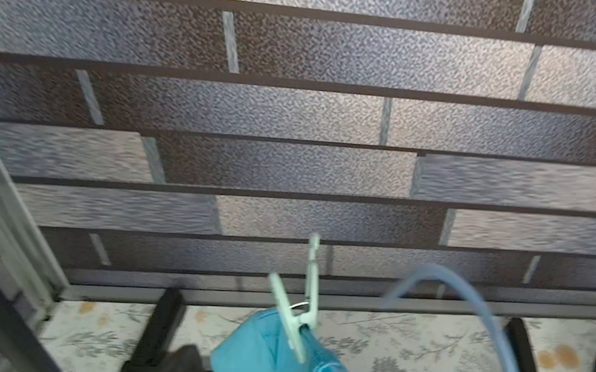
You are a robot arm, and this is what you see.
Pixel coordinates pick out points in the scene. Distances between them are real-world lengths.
Distance, point (163, 72) to point (267, 86)? Answer: About 11.7 cm
How far back from point (497, 140) is point (117, 371) along the optical axis? Answer: About 17.3 cm
Camera-to-point (329, 211) range? Answer: About 62.1 cm
What is the depth value of point (536, 5)? Answer: About 37.5 cm
Tell me which of point (163, 72) and point (369, 350) is more distant from the lens. Answer: Point (369, 350)
Depth reading at point (267, 86)? Answer: About 49.4 cm
How far does point (536, 5) sit from point (329, 211)? Answer: About 39.0 cm
